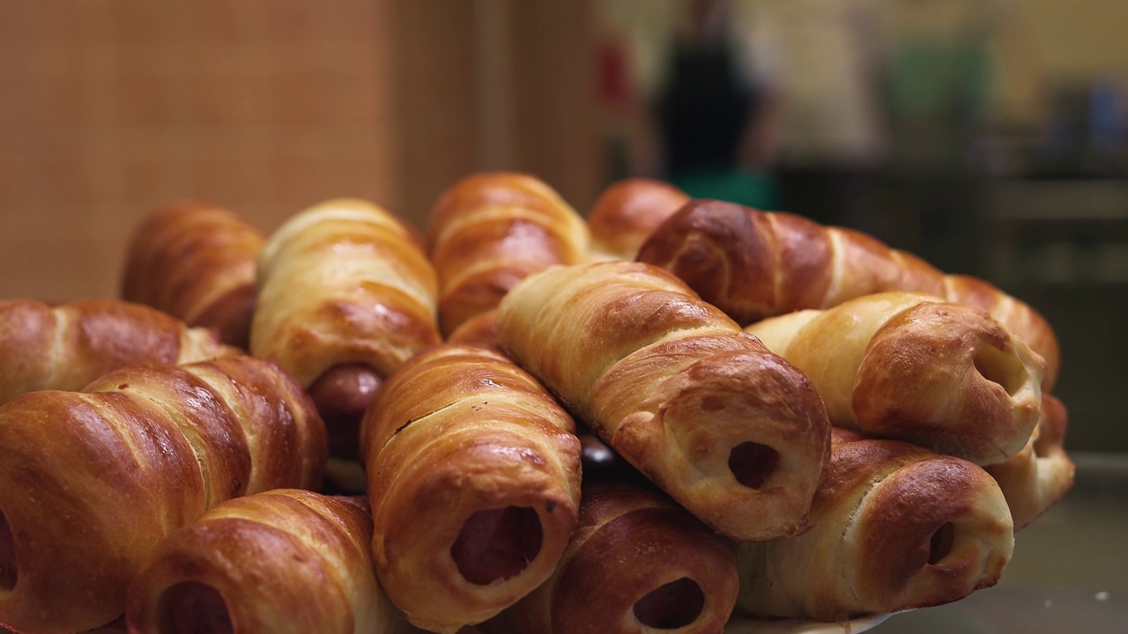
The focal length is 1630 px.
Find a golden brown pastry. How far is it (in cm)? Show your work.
Location: (814, 269)
Opposite edges: (649, 238), (1051, 329)
Span in the image = √((1051 - 649)² + (329 - 238)²) = 412 px
Actual span ≈ 12.3 cm
Distance from the camera = focal length · actual span / span in the image = 1630 · 12.3 / 412 = 48.7 cm
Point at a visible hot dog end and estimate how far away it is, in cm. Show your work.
Location: (345, 404)
Opposite edges: (338, 457), (349, 364)
Span in the image = √((349 - 338)² + (457 - 364)²) = 94 px
Actual span ≈ 2.8 cm
Distance from the camera = focal length · actual span / span in the image = 1630 · 2.8 / 94 = 48.6 cm
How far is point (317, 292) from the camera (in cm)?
49.9
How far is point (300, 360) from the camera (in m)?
0.482
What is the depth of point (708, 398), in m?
0.380
